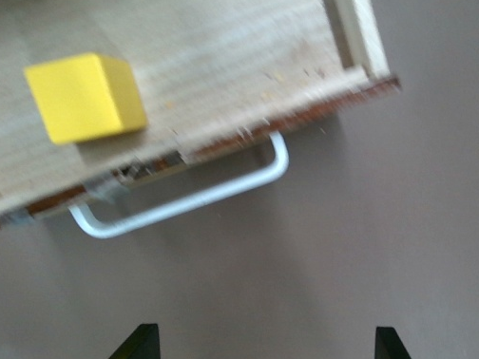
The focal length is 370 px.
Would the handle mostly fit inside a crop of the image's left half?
yes
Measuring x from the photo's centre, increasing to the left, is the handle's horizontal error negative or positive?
positive
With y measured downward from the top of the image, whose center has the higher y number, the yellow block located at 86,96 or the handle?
the handle
